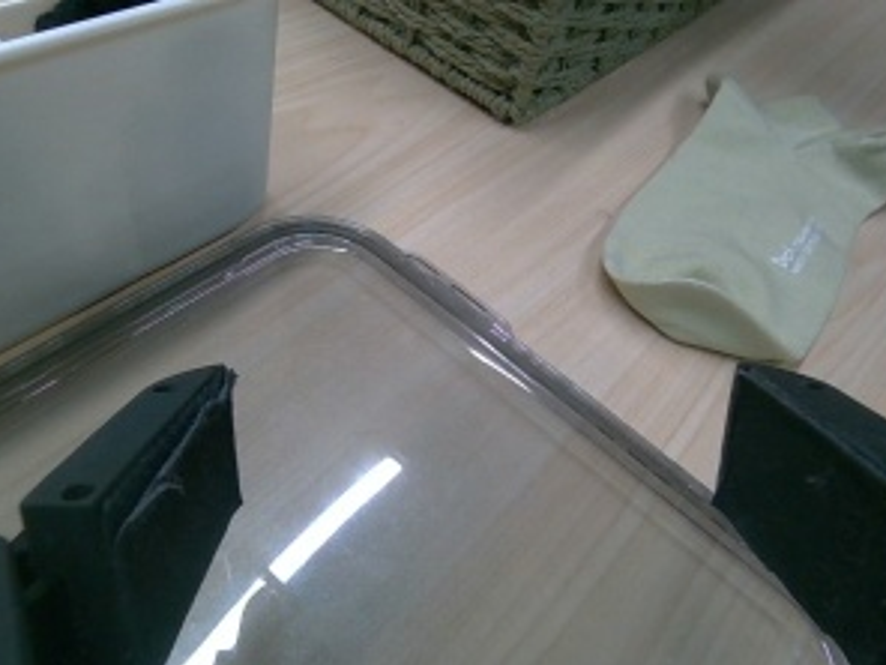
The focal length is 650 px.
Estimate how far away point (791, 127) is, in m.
0.292
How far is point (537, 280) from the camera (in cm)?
20.9
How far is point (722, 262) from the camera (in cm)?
22.4
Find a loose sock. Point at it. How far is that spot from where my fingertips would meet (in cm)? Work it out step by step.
Where the fingertips would meet: at (476, 396), depth ≈ 11.2 cm
Loose sock: at (752, 226), depth ≈ 24.3 cm
Ahead = object depth - fingertip depth = 24.3 - 11.2 = 13.1 cm
Right of the fingertips ≈ 11.7 cm
Down from the fingertips ≈ -5.6 cm
Straight-line distance = sqrt(ahead^2 + right^2 + down^2) = sqrt(13.1^2 + 11.7^2 + (-5.6)^2) = 18.4 cm
